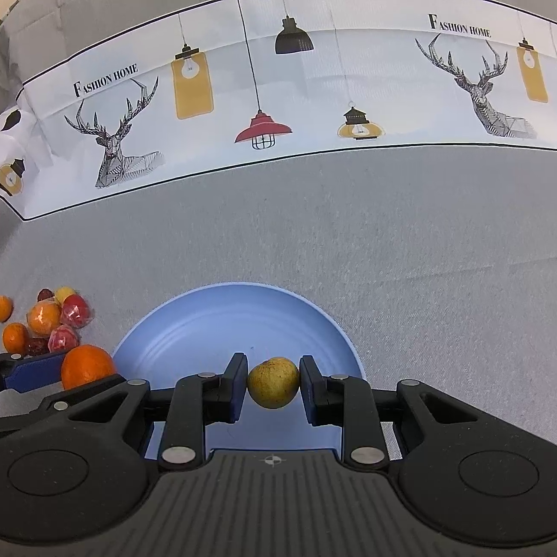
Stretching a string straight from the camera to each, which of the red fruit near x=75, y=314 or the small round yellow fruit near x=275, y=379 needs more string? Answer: the red fruit
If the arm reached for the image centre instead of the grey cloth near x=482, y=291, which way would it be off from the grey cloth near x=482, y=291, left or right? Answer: left
